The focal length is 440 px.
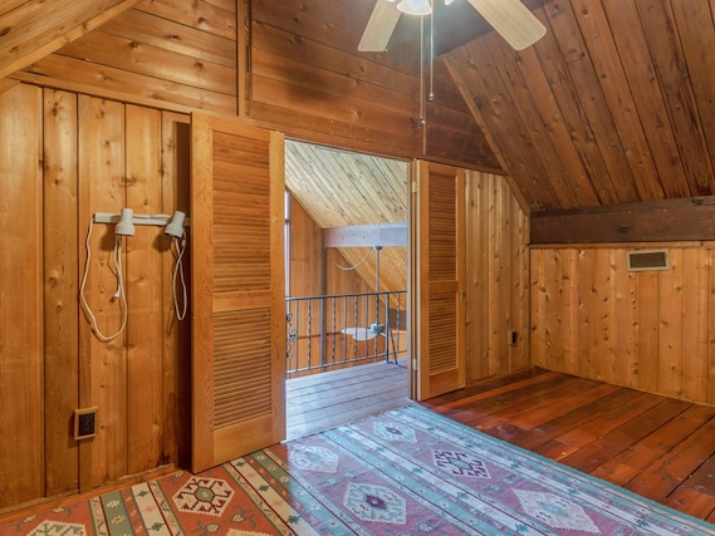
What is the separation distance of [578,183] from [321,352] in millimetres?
5095

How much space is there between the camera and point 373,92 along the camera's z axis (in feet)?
10.3

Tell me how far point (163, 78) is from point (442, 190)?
2.10 meters

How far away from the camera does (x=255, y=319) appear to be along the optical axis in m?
2.58

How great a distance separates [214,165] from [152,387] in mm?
1228

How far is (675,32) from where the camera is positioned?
8.09ft

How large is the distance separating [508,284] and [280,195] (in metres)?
2.45

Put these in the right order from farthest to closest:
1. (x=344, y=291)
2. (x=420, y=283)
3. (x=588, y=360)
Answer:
(x=344, y=291) > (x=588, y=360) > (x=420, y=283)

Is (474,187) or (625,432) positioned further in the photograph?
(474,187)

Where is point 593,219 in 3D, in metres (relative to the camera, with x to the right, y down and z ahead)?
(2.13, -0.44, 3.90)

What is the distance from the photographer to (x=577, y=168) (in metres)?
3.66

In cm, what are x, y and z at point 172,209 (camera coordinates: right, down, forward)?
(-99, -32, 238)

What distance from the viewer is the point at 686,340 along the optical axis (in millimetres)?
3389

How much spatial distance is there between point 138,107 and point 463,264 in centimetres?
255

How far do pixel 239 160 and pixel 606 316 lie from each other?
11.0 ft

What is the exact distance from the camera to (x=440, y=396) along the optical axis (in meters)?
3.50

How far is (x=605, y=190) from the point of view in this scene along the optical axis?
3698 mm

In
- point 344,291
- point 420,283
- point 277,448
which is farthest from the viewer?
point 344,291

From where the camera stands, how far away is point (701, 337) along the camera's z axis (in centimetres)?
331

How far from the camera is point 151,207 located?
91.3 inches

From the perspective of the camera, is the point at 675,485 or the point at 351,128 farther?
the point at 351,128

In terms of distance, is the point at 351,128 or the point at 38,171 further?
the point at 351,128

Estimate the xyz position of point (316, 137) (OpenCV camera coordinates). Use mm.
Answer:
(-265, -843, 2839)
